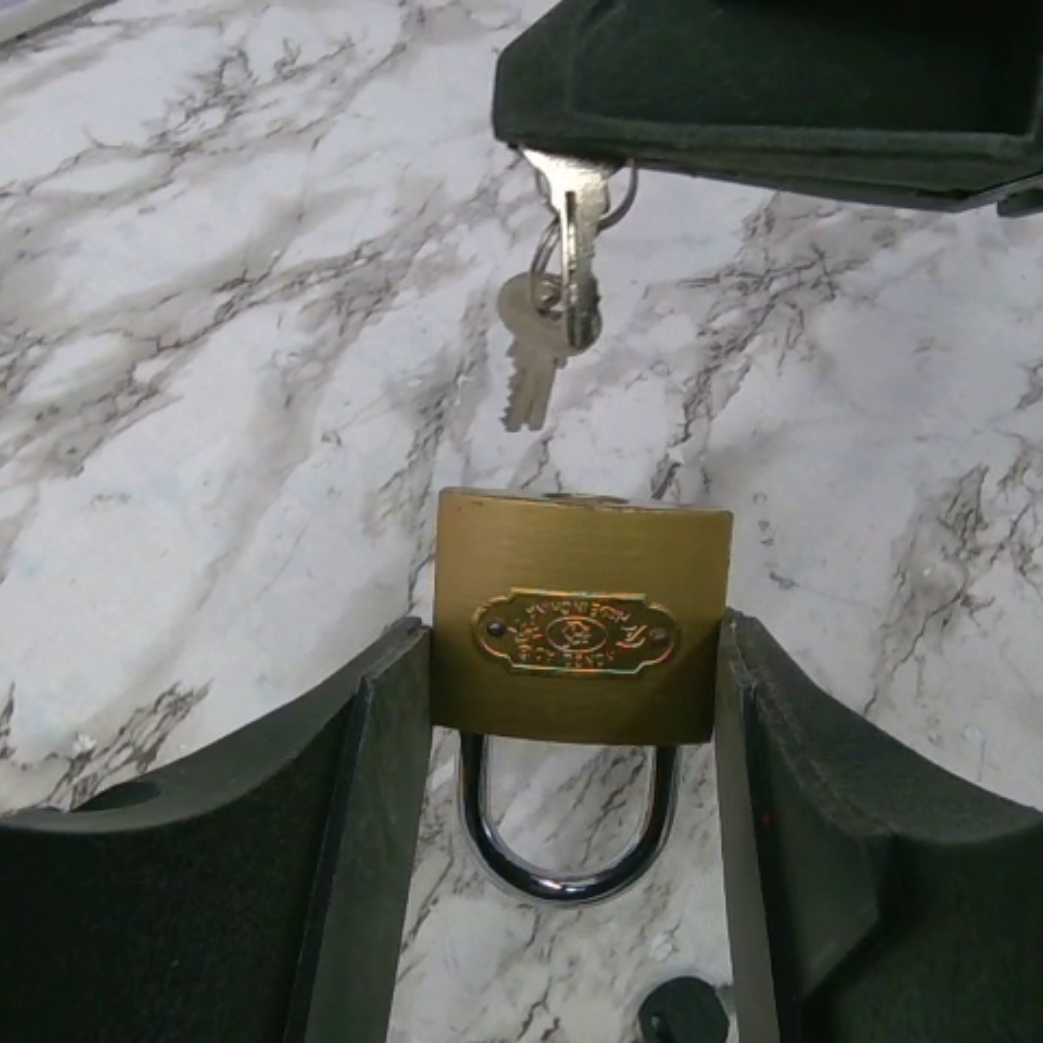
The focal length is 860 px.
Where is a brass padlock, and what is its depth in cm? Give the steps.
Position in the image: (576, 602)
Edge pixels: (434, 610), (718, 627)
Size in pixels = sqrt((718 - 434)**2 + (627 - 610)**2) = 285 px
Physical size ~ 4.5 cm
Depth = focal length * physical size / size in pixels = 860 * 4.5 / 285 = 13.6 cm
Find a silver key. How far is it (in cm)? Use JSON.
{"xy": [576, 183], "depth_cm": 13.9}
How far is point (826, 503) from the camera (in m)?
0.337
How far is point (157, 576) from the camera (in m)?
0.288
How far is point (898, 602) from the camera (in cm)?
31.8
